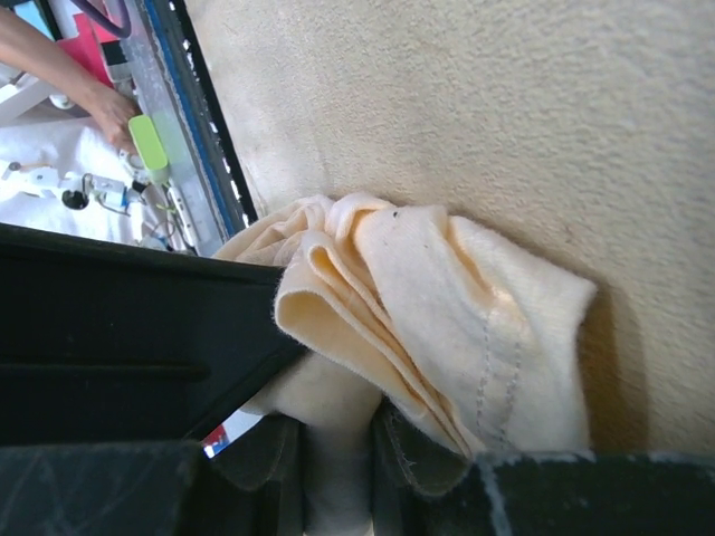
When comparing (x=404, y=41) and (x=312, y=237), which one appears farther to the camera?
(x=312, y=237)

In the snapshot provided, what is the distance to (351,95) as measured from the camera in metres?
0.099

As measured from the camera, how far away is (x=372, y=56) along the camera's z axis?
0.085 meters

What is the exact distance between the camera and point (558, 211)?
0.059 meters

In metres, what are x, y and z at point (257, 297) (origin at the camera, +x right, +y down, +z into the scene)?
(-0.022, 0.007, 0.107)

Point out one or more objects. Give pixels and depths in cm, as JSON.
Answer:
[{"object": "underwear", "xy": [473, 324], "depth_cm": 6.9}]

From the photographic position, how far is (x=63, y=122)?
40.13 inches

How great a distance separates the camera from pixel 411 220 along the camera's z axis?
0.259 ft

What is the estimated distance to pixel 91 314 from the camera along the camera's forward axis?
90mm

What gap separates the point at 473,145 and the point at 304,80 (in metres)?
0.064

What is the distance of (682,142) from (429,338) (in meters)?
0.044

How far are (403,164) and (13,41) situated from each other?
3.175 ft

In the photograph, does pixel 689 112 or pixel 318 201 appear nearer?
pixel 689 112

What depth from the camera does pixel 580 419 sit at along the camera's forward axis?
0.201 feet

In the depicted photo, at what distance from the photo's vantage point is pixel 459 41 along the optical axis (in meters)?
0.064

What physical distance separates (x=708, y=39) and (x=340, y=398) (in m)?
0.083

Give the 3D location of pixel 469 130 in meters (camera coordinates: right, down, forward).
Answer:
(0.016, -0.019, 0.069)
